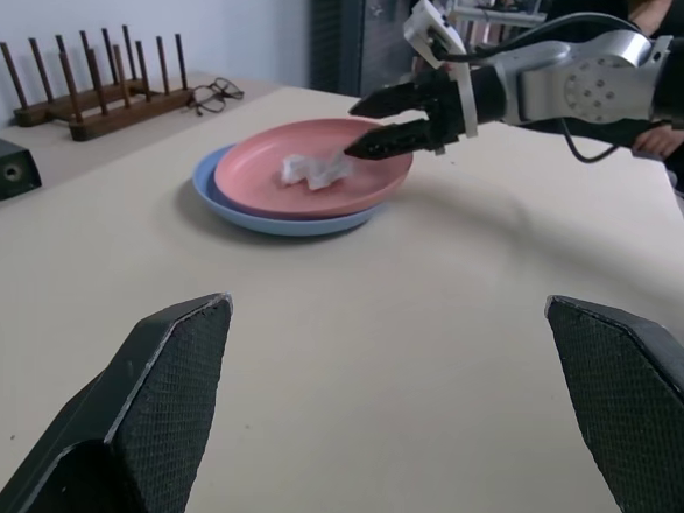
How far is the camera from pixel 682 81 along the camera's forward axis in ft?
1.060

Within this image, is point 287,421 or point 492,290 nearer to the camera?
point 287,421

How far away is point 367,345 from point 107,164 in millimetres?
387

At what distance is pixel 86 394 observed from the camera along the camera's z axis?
6.4 centimetres

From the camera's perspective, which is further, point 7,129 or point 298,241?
point 7,129

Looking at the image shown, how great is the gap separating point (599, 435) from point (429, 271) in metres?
0.284

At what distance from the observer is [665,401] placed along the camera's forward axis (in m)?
0.064

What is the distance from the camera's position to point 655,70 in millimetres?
330

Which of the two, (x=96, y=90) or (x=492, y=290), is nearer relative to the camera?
(x=492, y=290)

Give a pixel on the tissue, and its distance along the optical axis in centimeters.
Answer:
(311, 169), 46.7 centimeters

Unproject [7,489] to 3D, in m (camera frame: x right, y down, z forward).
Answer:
(-0.040, 0.028, 0.054)

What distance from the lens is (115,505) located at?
0.060m

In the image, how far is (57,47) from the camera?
2.061 feet

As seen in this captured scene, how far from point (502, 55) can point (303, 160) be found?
0.692ft

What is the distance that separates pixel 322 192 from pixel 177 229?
5.36 inches

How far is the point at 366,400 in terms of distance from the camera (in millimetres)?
254

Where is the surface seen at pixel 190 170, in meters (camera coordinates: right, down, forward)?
(-0.163, -0.092, 0.496)

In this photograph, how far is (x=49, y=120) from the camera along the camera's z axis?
61.8 centimetres
